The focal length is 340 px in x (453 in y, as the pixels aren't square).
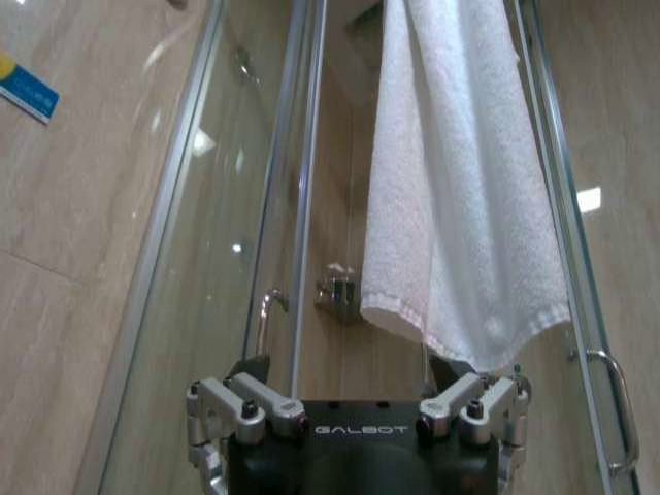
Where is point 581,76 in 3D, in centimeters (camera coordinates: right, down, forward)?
(90.6, -47.8, 120.0)

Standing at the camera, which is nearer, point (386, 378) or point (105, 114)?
point (105, 114)

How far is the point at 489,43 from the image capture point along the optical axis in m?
0.454

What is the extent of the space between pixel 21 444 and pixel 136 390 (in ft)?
0.583

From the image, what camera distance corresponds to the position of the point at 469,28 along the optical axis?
50.0 cm

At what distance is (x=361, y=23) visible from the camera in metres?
1.194

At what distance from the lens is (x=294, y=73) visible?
70.2 cm

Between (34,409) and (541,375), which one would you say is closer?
(34,409)

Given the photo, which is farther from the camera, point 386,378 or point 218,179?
point 386,378

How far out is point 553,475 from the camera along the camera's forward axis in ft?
2.961

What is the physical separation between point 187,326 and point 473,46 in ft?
2.444

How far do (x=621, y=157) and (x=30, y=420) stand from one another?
158.6 cm

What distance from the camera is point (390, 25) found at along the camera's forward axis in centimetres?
56.3

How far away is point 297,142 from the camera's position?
0.644 metres

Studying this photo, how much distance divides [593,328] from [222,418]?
738 millimetres

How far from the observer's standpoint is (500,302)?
1.284 ft

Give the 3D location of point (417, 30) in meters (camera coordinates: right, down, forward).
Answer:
(0.139, -0.270, 0.539)

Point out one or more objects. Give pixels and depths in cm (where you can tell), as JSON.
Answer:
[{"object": "white hanging towel", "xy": [453, 186], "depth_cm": 45.7}, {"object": "glass shower door", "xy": [259, 206]}]
